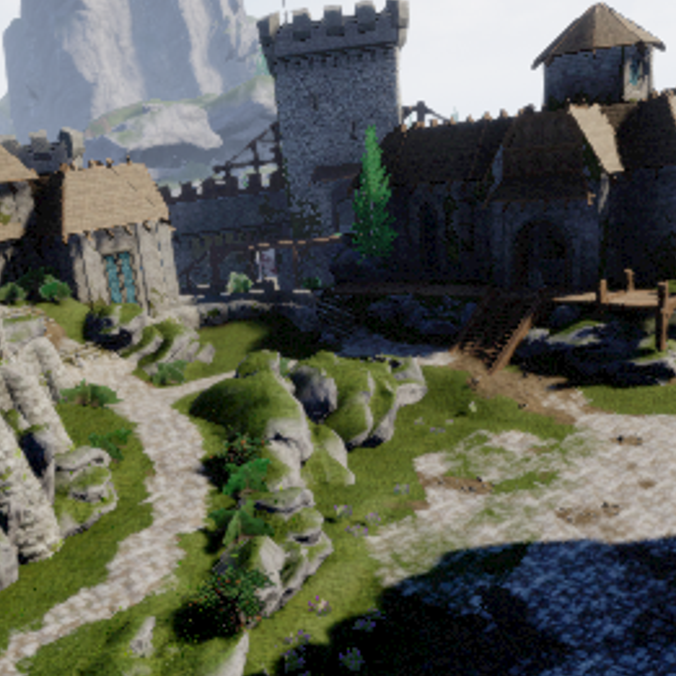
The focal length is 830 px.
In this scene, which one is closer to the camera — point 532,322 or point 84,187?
point 532,322

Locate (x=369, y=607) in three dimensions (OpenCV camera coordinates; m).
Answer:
(0.89, 8.04, 23.84)

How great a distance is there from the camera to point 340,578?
81.5ft

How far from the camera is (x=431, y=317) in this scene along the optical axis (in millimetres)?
47262

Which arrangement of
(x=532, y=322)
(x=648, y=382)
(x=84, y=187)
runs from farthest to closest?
(x=84, y=187) → (x=532, y=322) → (x=648, y=382)

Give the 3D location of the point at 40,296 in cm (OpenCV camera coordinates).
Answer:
(-1712, -220, 4678)

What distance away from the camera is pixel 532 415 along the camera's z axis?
38.7 metres

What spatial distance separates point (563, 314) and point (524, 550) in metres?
20.0

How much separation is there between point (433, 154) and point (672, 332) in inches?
754

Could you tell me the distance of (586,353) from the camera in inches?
1654

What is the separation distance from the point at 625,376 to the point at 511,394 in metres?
5.52

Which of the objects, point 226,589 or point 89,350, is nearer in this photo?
point 226,589

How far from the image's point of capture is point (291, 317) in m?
51.9

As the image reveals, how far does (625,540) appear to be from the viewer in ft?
88.0

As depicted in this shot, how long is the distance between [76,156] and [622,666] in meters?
61.5

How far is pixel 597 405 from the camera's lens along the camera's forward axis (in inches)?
1560

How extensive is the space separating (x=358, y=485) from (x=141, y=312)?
57.5 ft

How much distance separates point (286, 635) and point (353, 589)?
11.7 feet

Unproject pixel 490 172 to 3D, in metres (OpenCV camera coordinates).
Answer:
(8.12, -8.68, 48.36)

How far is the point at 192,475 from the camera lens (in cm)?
2905

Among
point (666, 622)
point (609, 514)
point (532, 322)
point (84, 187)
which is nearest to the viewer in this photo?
point (666, 622)

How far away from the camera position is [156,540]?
2431cm

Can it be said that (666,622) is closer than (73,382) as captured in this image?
Yes
